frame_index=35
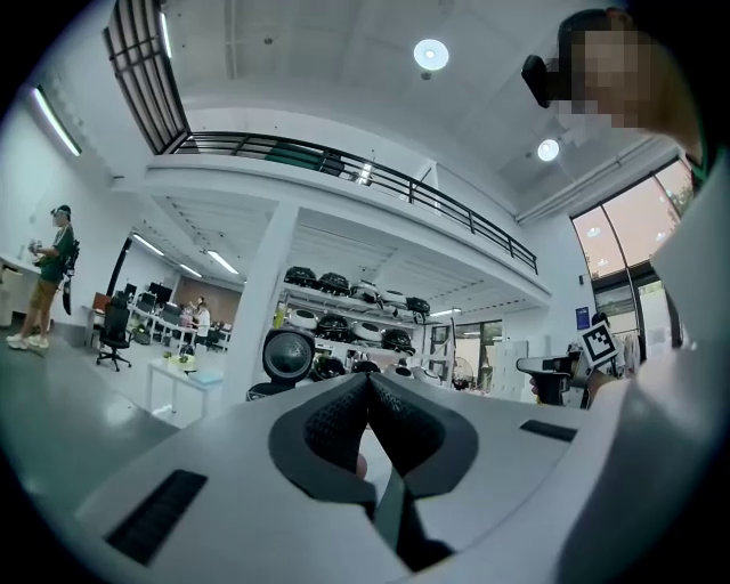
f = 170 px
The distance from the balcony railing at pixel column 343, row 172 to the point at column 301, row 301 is 1.93 m.
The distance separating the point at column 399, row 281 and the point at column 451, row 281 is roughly 1.11 m.
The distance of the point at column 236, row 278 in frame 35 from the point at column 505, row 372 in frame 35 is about 9.04 m.
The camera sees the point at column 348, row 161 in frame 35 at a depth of 2.26 m.
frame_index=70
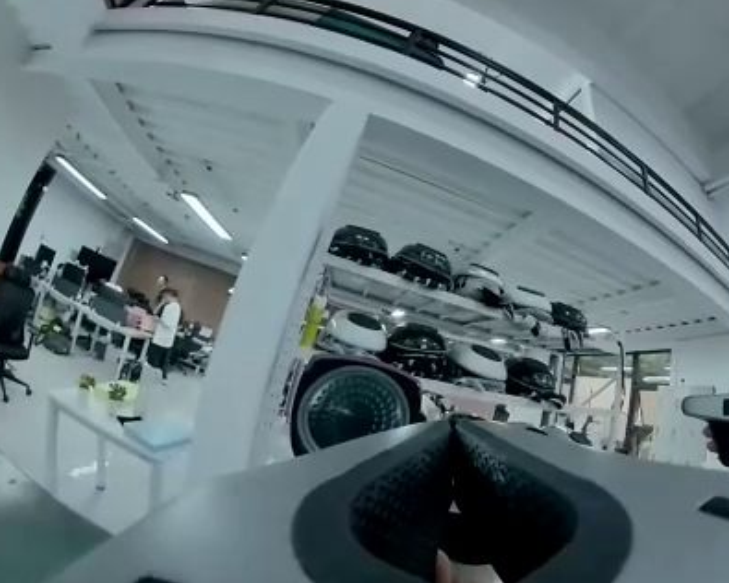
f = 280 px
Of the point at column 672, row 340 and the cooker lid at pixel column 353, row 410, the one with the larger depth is the point at column 672, row 340.
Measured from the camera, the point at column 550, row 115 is 1.85 m away.
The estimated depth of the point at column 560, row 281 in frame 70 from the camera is 2.95 m.
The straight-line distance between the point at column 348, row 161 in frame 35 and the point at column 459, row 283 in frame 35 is 3.13 m.
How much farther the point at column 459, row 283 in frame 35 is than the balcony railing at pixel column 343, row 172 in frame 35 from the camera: 1.21 m.
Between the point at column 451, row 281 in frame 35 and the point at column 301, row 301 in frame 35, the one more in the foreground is the point at column 301, row 301 in frame 35.
